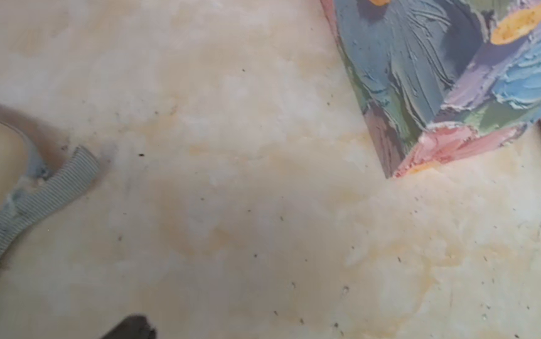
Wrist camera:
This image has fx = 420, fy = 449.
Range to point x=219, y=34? Approximately 327 mm.
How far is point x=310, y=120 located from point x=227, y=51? Approximately 81 mm.
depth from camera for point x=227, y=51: Approximately 323 mm.
